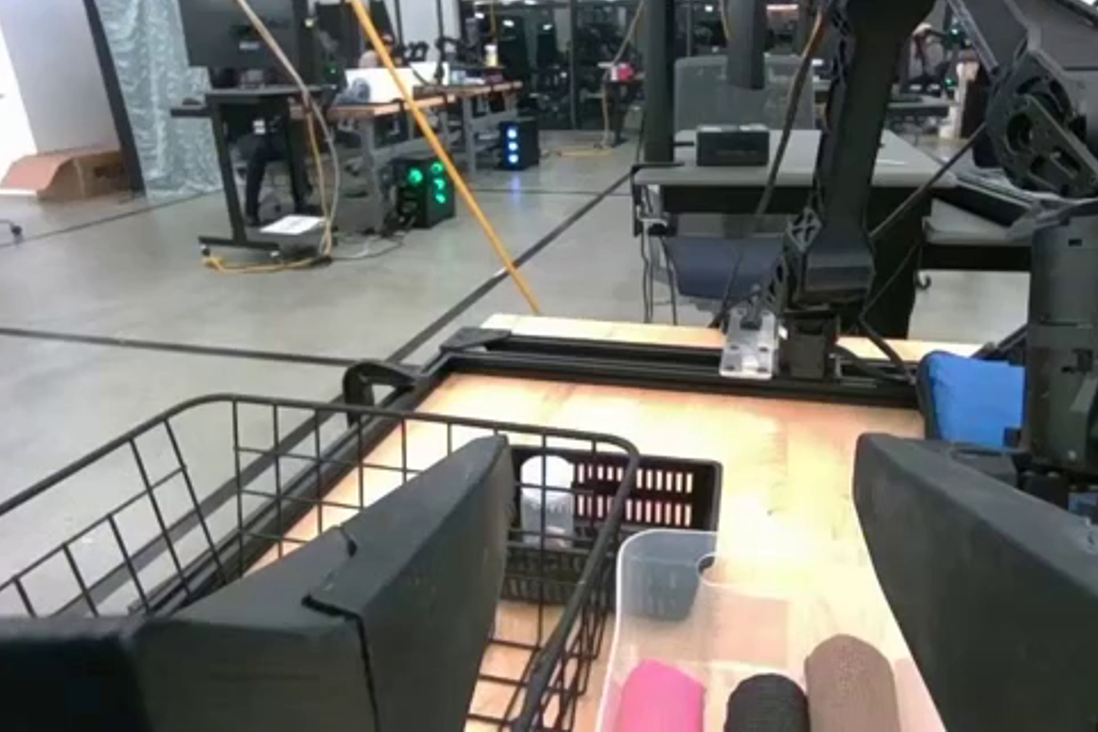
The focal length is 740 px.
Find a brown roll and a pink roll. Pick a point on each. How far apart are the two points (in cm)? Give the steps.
Brown roll: pixel (848, 667), depth ≈ 33.2 cm
Pink roll: pixel (660, 701), depth ≈ 32.4 cm
Gap across the image ≈ 8.6 cm
Depth gap = 33.2 − 32.4 = 0.8 cm
Straight-line distance = √(gap across the image² + depth gap²) = √(8.6² + 0.8²) = 8.6 cm
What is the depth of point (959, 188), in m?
1.242
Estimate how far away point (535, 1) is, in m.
5.372
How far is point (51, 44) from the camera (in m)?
4.793
